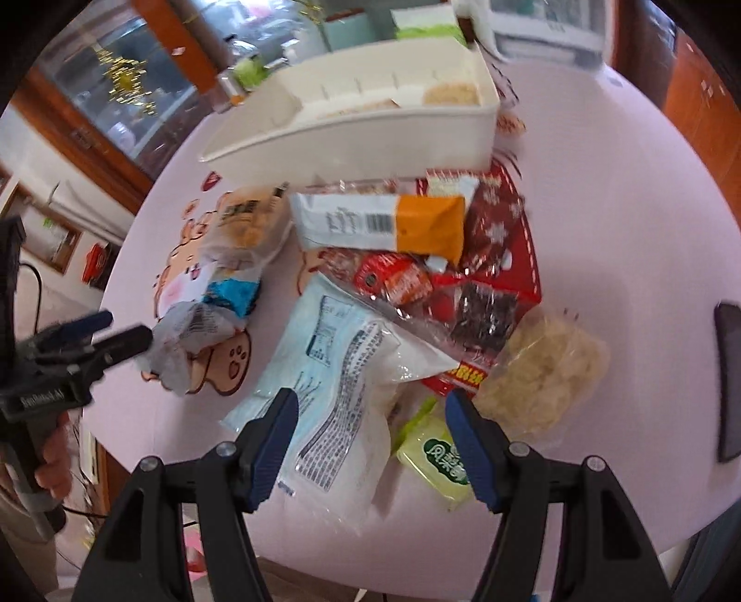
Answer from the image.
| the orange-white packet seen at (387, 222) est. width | 3.8 centimetres |
